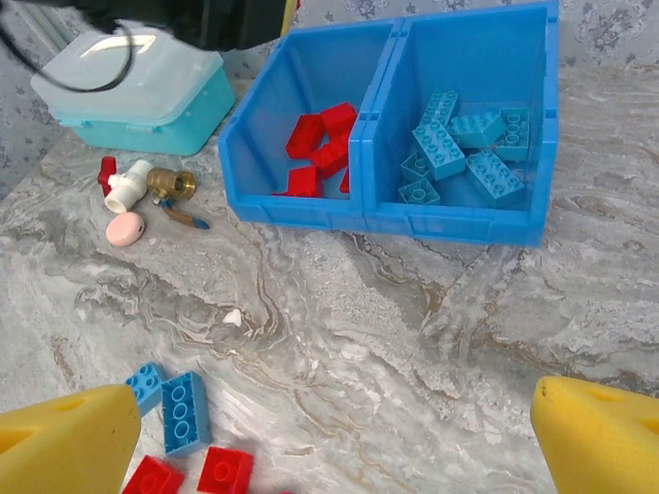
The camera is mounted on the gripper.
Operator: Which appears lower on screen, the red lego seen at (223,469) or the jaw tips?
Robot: The red lego seen at (223,469) is lower in the photo.
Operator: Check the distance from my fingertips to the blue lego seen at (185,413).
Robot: Approximately 29.7 cm.
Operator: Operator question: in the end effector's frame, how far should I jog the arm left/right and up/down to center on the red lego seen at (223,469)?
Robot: In the end effector's frame, pointing the fingers straight at the red lego seen at (223,469) calls for a shift of 8.3 cm to the left and 21.6 cm down.
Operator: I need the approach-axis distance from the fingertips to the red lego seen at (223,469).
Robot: Close to 13.7 cm.
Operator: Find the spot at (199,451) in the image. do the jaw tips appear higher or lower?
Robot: In the image, the jaw tips appear higher than the spot at (199,451).
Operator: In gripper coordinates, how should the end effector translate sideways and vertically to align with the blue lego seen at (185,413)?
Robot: Move 12.4 cm to the left and 20.1 cm down.
